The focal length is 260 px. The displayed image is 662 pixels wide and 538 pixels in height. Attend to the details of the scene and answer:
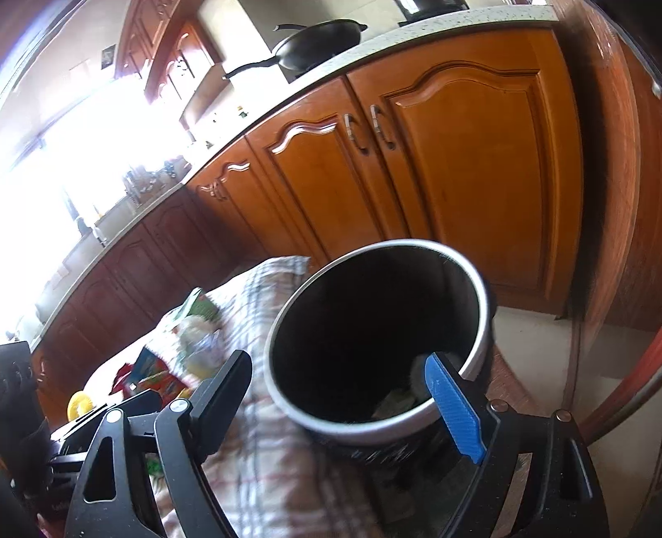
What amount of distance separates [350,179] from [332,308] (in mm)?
459

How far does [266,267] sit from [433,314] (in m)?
0.271

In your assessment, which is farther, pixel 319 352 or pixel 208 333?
pixel 208 333

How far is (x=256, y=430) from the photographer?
6.88 inches

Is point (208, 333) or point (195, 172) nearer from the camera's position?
point (208, 333)

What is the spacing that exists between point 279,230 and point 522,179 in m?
0.891

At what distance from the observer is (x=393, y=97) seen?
16.63 inches

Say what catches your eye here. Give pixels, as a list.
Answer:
- green pouch (393,404)

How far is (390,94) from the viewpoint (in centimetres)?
41.9

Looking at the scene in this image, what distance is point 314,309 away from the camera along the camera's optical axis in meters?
0.282

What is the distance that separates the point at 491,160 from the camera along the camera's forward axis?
1.288 ft

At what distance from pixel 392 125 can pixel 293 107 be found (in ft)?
0.893

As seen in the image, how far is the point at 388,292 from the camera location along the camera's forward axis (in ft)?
0.958

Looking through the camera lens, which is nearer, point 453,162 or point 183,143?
point 453,162

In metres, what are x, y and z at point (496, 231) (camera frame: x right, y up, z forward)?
(0.371, 0.089, 0.487)

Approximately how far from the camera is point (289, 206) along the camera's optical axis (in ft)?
2.916

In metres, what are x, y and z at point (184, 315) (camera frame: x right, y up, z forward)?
(-0.222, -0.068, 0.339)

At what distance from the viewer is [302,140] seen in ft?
2.096
